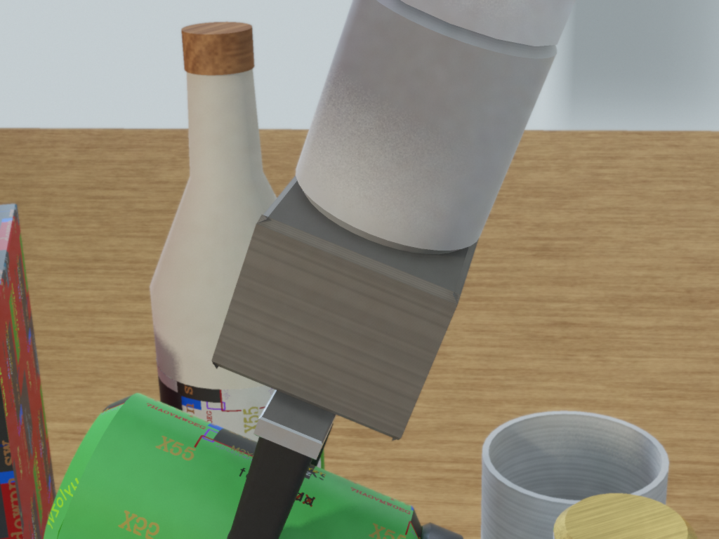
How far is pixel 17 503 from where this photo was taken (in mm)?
487

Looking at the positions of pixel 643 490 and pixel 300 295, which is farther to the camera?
pixel 643 490

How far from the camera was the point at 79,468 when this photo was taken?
0.364 m

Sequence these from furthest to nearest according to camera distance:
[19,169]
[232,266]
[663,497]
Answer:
[19,169] → [663,497] → [232,266]

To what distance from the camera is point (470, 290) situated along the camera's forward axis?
11.119 feet

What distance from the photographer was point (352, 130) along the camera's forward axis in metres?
0.304

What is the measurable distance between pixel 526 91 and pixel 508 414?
245.1 centimetres

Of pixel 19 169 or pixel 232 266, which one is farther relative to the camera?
pixel 19 169

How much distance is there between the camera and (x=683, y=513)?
2.319 m

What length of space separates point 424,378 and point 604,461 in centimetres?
31.9

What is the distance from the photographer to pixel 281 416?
314mm

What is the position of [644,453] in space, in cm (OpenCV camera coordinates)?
(13.7, 8.8, 58.3)

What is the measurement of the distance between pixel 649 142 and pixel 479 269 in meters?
1.547

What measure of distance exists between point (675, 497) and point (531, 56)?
7.256ft

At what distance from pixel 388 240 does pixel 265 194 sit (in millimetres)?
225

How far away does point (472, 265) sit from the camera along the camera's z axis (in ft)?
11.697

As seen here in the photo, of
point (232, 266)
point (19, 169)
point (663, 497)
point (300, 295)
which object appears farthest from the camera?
point (19, 169)

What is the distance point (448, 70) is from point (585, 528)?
22.5 cm

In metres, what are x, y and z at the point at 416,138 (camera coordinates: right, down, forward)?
(0.014, -0.032, 0.297)

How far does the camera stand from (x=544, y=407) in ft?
8.965

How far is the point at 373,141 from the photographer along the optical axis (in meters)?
0.301

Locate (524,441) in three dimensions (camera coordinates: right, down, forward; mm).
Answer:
(82, 86, 603)
